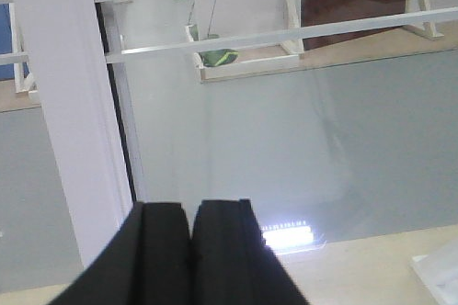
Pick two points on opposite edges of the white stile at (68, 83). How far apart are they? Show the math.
True size ~ 7.9 cm
Edge pixels: (38, 91), (108, 74)
Size in pixels = sqrt((108 - 38)**2 + (91 - 74)**2) = 72 px
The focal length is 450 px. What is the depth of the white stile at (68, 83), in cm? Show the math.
Depth = focal length * true size / size in pixels = 450 * 7.9 / 72 = 49.4 cm
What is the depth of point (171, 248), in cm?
9.7
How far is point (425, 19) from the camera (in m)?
0.511
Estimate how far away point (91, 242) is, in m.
0.593
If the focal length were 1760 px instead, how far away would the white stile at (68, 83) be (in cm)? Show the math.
Depth = focal length * true size / size in pixels = 1760 * 7.9 / 72 = 193.1 cm
